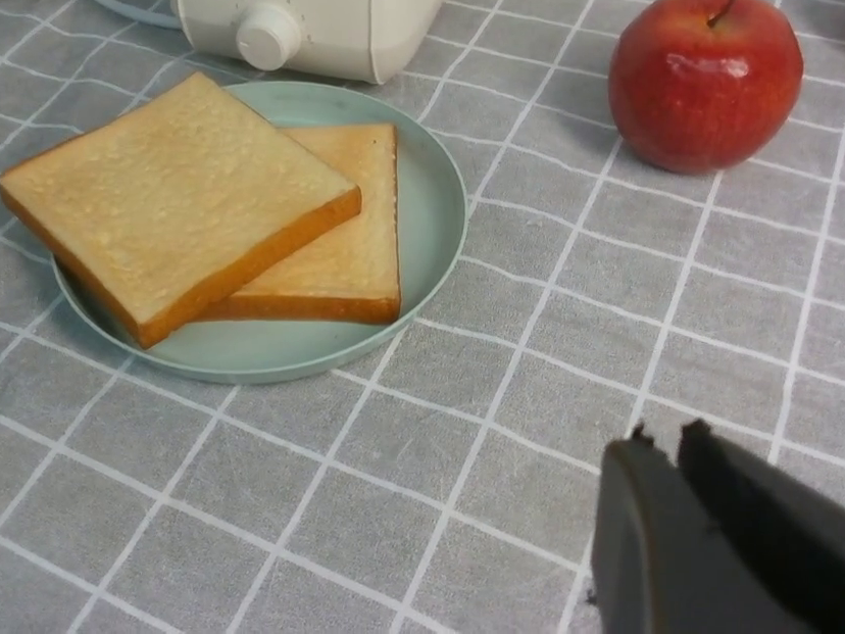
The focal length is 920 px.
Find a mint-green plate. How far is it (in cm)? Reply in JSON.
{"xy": [248, 351], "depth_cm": 38.0}
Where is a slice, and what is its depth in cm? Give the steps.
Position in the image: (176, 198)
Edge pixels: (65, 267), (278, 130)
Span in pixels = √((278 - 65)² + (267 - 130)²) = 253 px
Physical span ≈ 11.4 cm
Depth = focal length × physical span / span in pixels = 920 × 11.4 / 253 = 41.5 cm
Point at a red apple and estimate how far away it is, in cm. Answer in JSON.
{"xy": [706, 63], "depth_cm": 38.9}
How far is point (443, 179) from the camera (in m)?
0.431
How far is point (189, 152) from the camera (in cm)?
41.5
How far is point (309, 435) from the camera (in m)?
0.355
